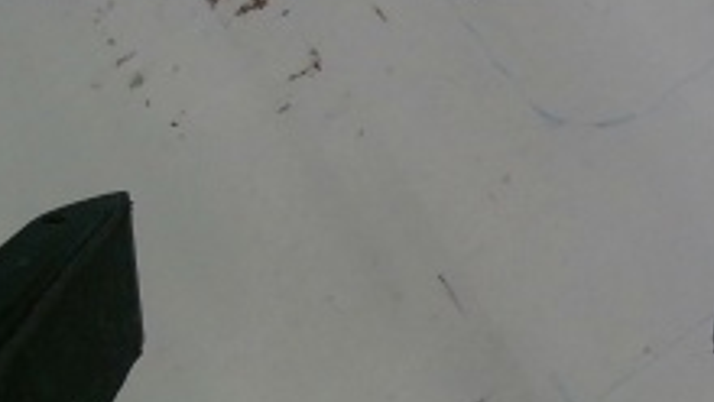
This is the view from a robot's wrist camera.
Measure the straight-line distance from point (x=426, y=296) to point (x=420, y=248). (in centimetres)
About 1.7 centimetres apart.
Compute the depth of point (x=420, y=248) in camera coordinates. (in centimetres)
I'd say 25.4 centimetres.
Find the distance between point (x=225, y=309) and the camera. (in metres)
0.253 metres, roughly.
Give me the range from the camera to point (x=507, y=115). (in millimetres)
The camera is 261 millimetres from point (x=507, y=115).
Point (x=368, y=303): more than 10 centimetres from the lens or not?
Yes
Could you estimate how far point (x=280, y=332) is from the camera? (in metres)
It's 0.251 metres away.
